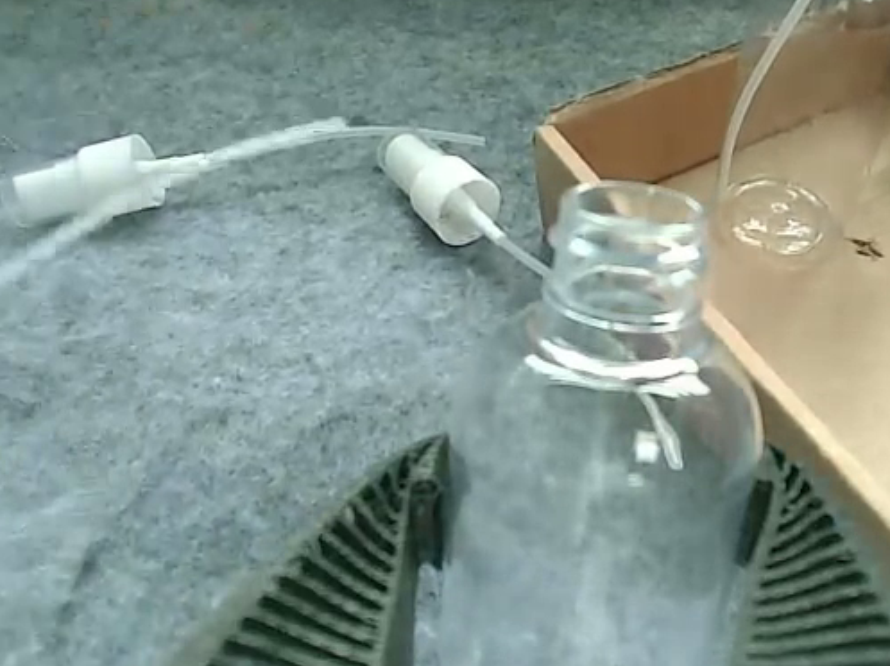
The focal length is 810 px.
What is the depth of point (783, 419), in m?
0.168
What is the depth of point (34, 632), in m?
0.178
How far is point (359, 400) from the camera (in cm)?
21.5
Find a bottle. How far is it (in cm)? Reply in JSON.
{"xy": [607, 423], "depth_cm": 10.2}
